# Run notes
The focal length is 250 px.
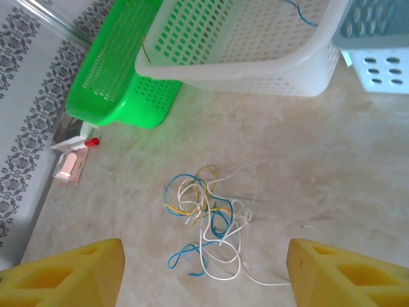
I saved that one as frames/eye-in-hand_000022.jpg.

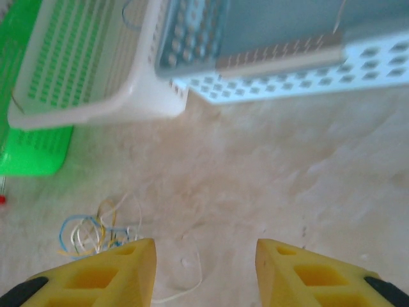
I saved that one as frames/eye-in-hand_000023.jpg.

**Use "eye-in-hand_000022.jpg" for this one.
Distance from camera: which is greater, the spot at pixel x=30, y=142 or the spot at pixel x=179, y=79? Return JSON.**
{"estimate": "spot at pixel x=30, y=142"}

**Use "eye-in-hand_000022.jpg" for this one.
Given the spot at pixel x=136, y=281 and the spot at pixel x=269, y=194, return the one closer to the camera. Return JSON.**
{"estimate": "spot at pixel x=269, y=194"}

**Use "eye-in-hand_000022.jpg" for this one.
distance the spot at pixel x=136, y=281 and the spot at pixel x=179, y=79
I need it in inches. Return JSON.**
{"estimate_in": 10.6}

